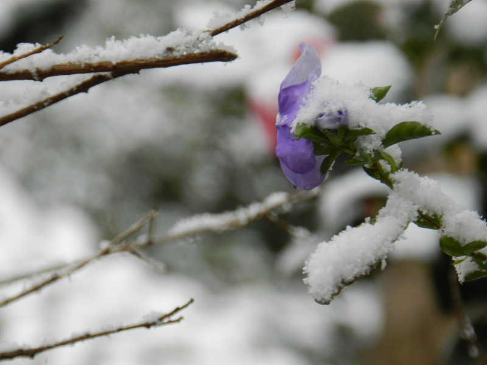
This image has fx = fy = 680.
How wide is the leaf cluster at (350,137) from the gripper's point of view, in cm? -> approx. 2.3 centimeters
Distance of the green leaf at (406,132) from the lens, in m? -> approx. 0.181 meters
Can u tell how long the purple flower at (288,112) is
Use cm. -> approx. 4.1 centimeters
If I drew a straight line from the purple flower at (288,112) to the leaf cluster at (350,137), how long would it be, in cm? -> approx. 2.1 centimeters
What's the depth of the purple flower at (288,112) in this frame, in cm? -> approx. 19.4 centimeters
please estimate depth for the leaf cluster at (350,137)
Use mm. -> approx. 184 millimeters
